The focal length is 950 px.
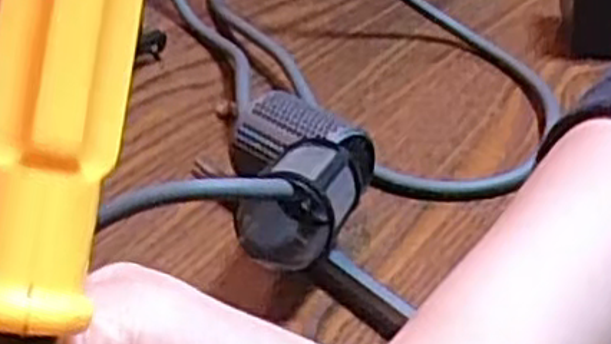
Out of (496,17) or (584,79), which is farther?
(496,17)

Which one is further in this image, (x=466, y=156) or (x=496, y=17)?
(x=496, y=17)

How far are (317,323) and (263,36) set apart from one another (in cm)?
19.5

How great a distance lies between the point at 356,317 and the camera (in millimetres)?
325

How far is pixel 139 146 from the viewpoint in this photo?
16.29 inches

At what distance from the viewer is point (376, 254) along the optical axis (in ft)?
1.157

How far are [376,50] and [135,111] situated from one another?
0.415 ft

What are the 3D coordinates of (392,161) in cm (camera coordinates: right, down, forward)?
(3.7, -0.5, 40.4)

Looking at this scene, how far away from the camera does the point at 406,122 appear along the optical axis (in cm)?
42.6

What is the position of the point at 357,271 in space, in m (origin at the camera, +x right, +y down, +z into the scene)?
(0.018, 0.034, 0.330)

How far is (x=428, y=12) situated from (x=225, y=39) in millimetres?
105

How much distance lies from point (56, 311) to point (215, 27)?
37.1cm

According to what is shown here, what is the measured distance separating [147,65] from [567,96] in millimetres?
205

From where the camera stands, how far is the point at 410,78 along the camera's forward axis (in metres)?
0.462

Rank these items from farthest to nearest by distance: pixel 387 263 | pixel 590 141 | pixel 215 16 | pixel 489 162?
pixel 215 16 > pixel 489 162 > pixel 387 263 > pixel 590 141

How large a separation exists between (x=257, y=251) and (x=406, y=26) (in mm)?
224

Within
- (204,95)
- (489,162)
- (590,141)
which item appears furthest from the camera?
(204,95)

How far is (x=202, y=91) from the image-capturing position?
1.476 ft

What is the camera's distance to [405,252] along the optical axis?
1.166 feet

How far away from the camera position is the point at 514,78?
17.89 inches

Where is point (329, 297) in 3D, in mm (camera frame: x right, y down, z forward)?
(8, 43, 332)

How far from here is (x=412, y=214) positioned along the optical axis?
374mm

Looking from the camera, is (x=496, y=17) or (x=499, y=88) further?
(x=496, y=17)
